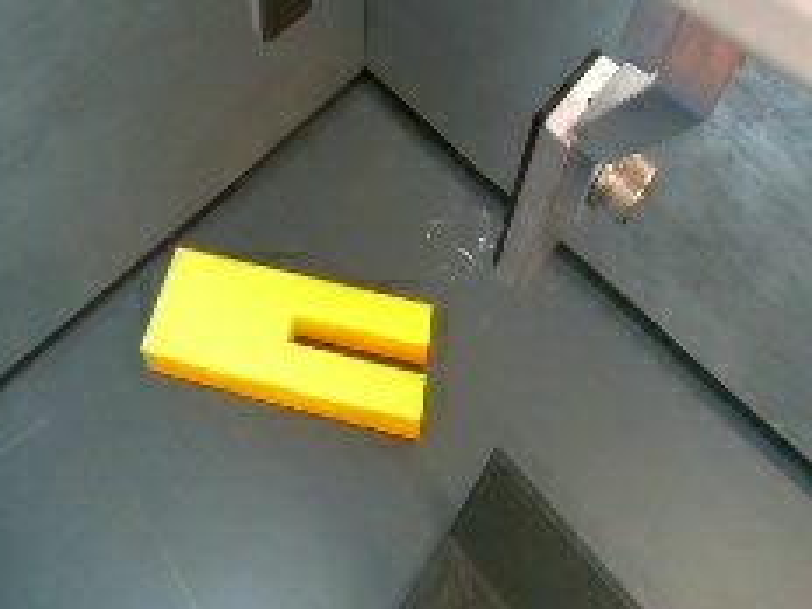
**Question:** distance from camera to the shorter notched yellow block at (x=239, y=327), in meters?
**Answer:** The camera is 0.296 m from the shorter notched yellow block at (x=239, y=327).

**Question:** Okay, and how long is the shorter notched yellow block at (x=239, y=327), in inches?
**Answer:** I'd put the shorter notched yellow block at (x=239, y=327) at 5.3 in.

